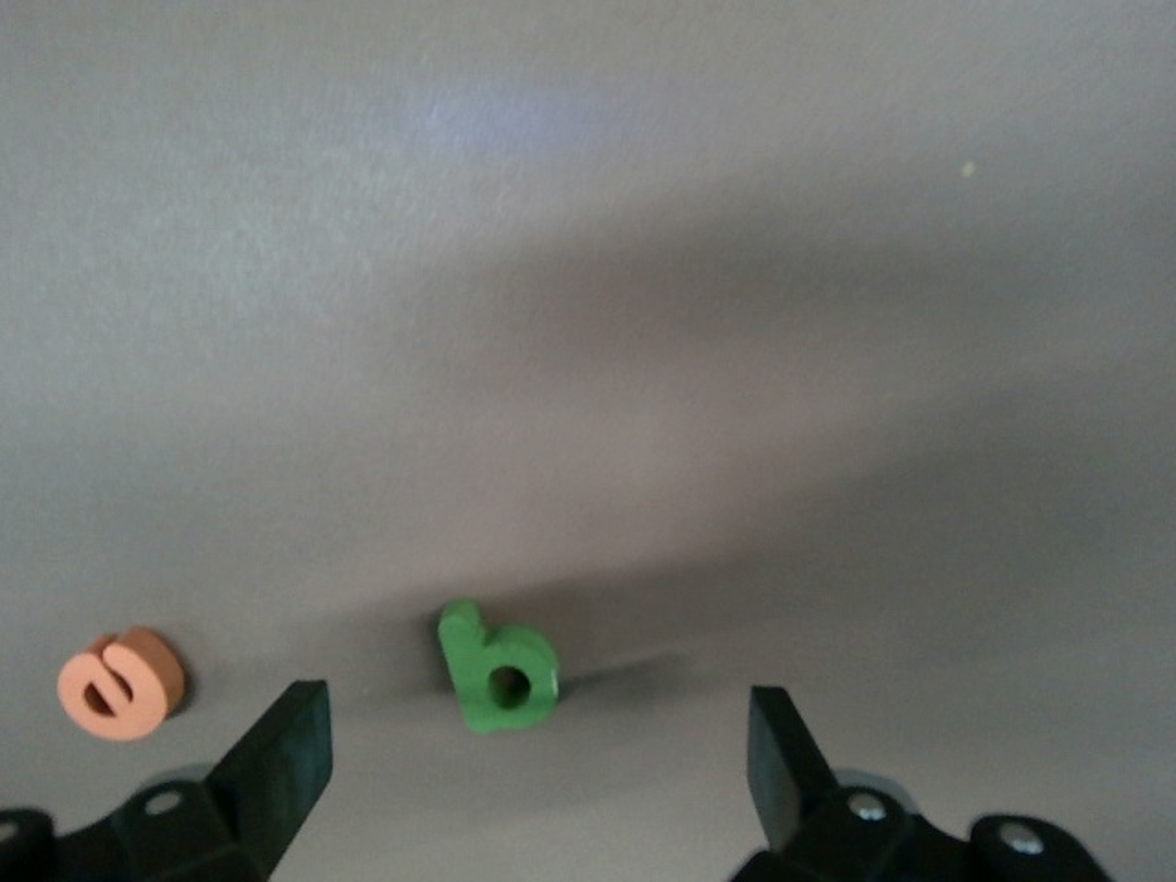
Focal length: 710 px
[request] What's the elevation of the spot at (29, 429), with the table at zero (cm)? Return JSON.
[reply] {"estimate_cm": 0.0}
